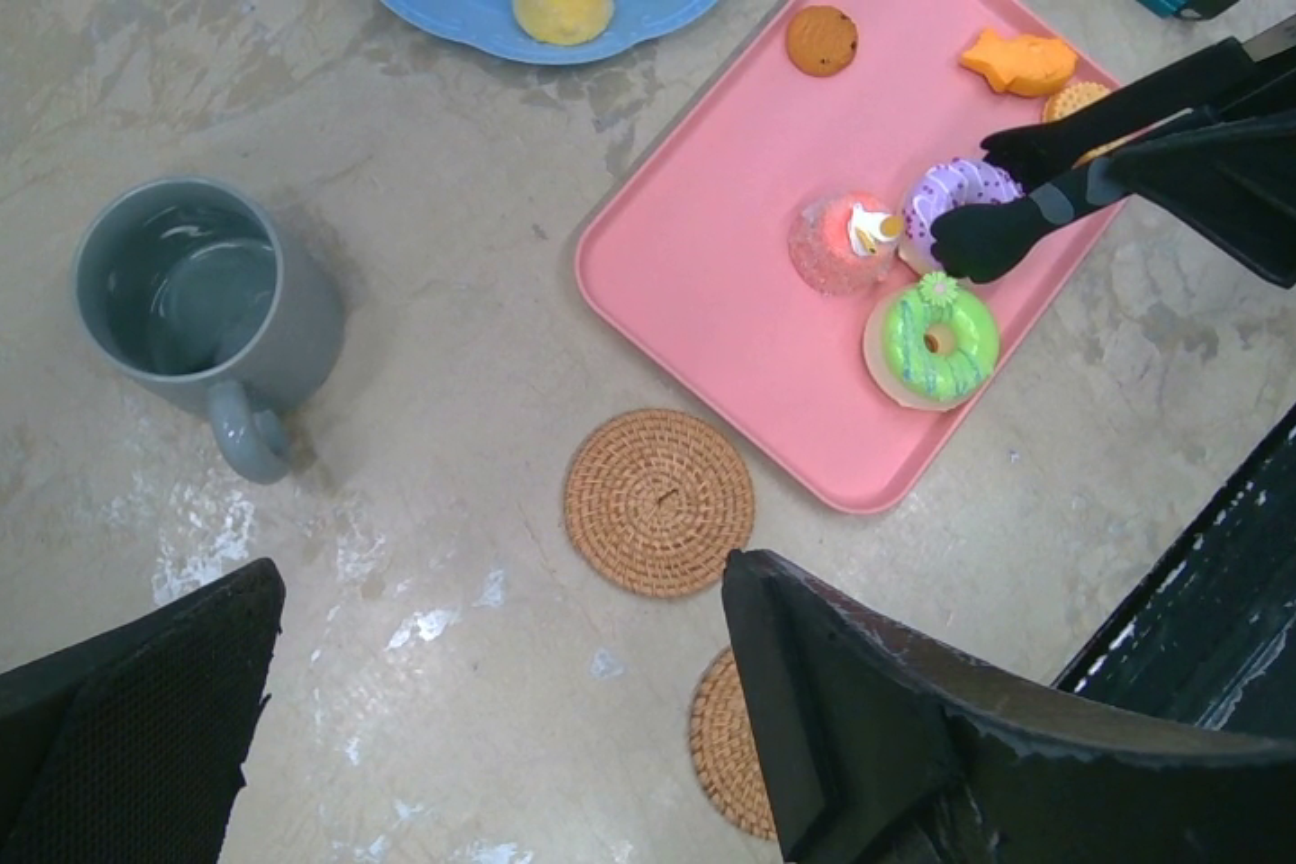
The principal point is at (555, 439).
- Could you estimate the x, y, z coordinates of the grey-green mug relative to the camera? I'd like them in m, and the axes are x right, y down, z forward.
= (-0.178, -0.074, 0.395)
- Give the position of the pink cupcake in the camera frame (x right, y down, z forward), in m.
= (0.151, -0.103, 0.403)
